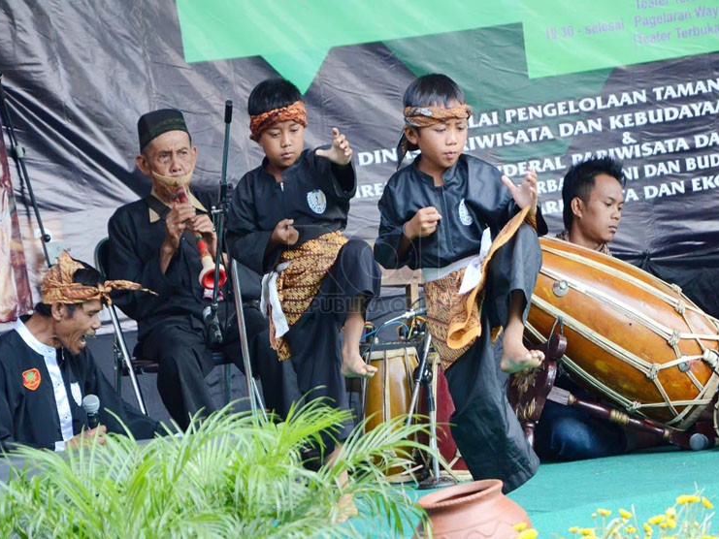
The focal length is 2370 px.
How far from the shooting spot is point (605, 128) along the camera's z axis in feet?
41.2

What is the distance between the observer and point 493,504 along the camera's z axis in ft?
19.4

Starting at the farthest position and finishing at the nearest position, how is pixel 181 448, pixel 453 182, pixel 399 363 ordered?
pixel 399 363 > pixel 453 182 > pixel 181 448

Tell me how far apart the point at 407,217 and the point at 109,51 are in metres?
3.65

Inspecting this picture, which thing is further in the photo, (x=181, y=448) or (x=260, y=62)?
(x=260, y=62)

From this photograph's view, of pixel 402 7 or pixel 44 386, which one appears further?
pixel 402 7

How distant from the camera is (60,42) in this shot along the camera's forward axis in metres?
11.6

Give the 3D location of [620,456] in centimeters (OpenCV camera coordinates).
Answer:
(122, 87, 1105)

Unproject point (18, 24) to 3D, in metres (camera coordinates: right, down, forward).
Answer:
(-1.65, -1.18, 11.49)

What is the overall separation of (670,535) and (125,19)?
653cm

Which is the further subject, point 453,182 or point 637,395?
point 637,395

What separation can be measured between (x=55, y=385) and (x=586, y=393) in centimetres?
283

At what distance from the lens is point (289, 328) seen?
31.2ft

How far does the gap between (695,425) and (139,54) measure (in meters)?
3.29

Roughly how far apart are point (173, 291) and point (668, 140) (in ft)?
9.42

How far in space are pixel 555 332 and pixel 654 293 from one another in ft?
1.83

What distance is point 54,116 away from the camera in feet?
38.1

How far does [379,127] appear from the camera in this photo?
1220 cm

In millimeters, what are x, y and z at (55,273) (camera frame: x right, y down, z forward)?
(-1291, 19, 10097)

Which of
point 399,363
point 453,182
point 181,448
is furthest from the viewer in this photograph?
point 399,363

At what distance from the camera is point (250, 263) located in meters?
9.42

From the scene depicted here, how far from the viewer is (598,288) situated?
1095 centimetres

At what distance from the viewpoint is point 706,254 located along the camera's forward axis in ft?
41.8
